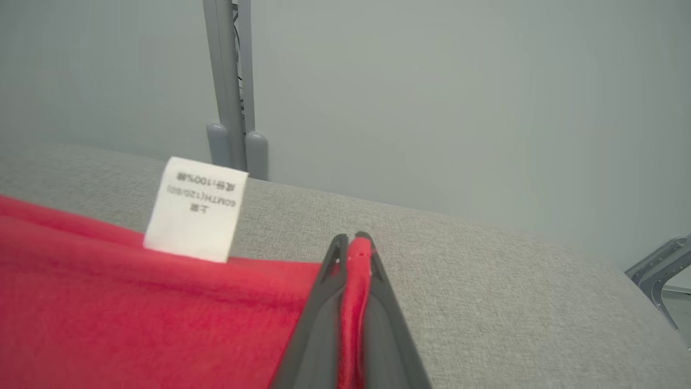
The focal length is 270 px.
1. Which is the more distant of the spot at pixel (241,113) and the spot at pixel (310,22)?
The spot at pixel (241,113) is the farther one.
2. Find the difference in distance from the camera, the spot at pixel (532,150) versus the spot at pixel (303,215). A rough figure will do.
Around 25 centimetres, I think.
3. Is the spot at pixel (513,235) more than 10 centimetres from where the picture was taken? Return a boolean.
True
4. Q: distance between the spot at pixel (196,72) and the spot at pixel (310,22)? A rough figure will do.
It comes to 20 centimetres.
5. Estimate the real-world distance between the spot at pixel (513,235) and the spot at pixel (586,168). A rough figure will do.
37 centimetres or so.
